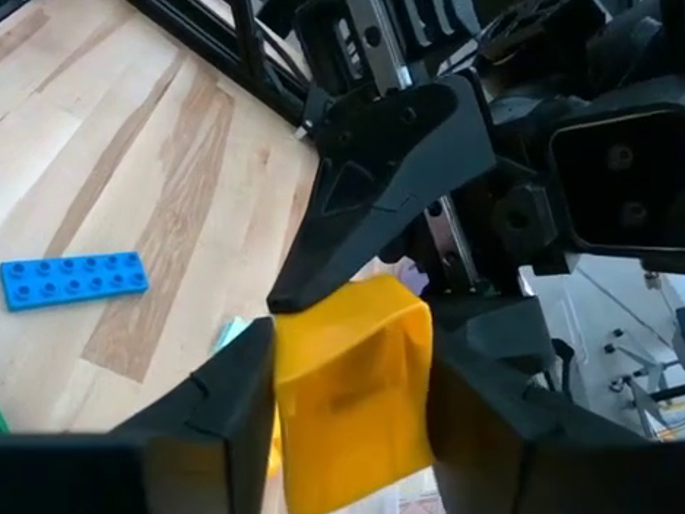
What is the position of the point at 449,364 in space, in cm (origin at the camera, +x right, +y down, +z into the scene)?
(1.8, 1.9, 8.5)

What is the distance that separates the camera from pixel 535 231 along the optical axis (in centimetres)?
16.6

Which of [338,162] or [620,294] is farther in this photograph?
[620,294]

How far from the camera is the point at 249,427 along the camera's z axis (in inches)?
2.79

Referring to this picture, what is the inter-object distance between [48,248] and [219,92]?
305mm

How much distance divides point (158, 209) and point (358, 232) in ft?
1.10

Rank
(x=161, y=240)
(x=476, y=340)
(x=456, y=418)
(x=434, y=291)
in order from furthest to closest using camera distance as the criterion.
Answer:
1. (x=161, y=240)
2. (x=434, y=291)
3. (x=476, y=340)
4. (x=456, y=418)

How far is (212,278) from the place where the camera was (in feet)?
1.35

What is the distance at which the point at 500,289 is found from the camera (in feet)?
0.57

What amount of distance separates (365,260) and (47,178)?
0.33 meters

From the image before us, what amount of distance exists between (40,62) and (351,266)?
0.42 m

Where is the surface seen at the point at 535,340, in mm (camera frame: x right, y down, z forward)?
(64, 28, 164)

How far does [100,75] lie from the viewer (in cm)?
43.6

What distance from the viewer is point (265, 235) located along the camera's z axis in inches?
19.15

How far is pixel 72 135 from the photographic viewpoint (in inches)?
15.08

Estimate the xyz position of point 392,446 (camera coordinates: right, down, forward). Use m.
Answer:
(0.009, 0.035, 0.089)

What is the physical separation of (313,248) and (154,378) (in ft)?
0.86

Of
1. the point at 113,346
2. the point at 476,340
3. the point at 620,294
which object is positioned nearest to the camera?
the point at 476,340

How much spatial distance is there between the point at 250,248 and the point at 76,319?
0.18 metres

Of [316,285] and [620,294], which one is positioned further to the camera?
[620,294]

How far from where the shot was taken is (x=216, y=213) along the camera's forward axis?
454 millimetres

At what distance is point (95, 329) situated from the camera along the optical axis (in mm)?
319

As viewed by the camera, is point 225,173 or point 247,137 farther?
point 247,137
